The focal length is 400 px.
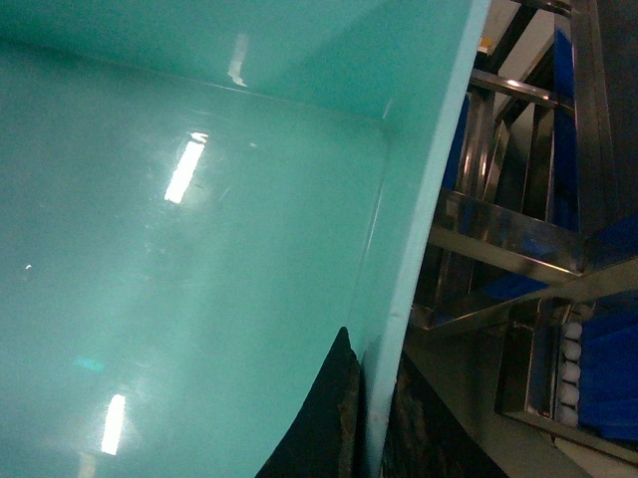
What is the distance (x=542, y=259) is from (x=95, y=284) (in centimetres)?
30.3

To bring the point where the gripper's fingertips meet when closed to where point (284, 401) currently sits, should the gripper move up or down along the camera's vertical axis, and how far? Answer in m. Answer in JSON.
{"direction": "down", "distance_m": 0.043}

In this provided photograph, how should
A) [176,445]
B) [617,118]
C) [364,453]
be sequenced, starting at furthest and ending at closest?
[617,118]
[176,445]
[364,453]

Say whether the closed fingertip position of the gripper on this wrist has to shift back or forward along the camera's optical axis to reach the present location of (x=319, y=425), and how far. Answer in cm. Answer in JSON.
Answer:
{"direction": "back", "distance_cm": 3.4}

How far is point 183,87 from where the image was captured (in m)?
0.19

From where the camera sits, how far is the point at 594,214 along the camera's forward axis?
32.6 centimetres

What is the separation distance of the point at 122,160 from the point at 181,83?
4.6 cm

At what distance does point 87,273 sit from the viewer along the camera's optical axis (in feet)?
0.58

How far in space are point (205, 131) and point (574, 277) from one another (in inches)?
11.66

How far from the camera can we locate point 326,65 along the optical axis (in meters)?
0.16

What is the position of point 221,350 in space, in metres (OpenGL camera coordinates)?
(-0.045, -0.044, -0.172)

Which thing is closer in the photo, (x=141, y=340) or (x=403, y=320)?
(x=403, y=320)

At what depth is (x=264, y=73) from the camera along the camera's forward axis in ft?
0.57

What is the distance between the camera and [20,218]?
0.584 ft

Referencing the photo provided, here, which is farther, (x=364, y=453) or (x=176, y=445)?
(x=176, y=445)

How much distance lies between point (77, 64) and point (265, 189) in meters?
0.11

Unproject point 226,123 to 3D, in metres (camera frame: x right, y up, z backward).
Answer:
(-0.046, 0.058, -0.186)

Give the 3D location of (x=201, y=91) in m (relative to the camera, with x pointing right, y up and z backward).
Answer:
(-0.058, 0.074, -0.187)

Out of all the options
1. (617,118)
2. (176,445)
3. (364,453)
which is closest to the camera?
(364,453)

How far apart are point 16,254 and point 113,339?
58mm

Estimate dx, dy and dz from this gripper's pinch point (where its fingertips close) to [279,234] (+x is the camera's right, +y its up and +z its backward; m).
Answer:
(-0.030, 0.029, -0.079)

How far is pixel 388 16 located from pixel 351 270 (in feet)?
0.33

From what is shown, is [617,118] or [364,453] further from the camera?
[617,118]

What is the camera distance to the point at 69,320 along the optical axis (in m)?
0.17

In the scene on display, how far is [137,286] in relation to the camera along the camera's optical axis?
175mm

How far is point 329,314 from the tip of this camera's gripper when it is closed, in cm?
7.5

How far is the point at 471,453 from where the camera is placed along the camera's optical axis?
6.4cm
